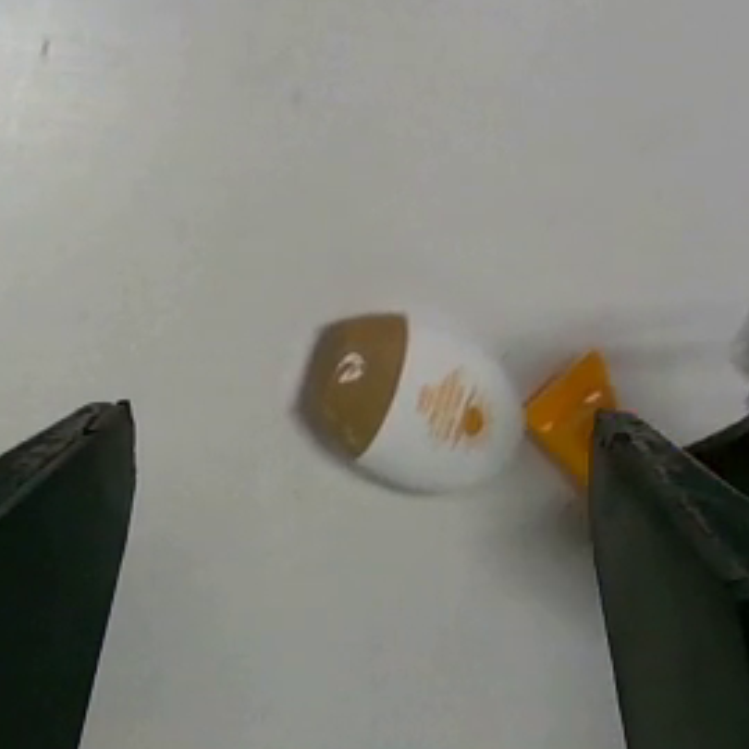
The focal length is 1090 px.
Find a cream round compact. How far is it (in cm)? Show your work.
Pixel: (420, 406)
Edges: (377, 474), (449, 330)
Span in the image = √((449 - 377)² + (474 - 330)²) = 161 px
Real span ≈ 6.0 cm
Distance from the camera = focal length × real span / span in the image = 1090 × 6.0 / 161 = 40.6 cm
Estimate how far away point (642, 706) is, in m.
0.117
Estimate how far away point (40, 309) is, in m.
0.347
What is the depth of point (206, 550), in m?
0.381
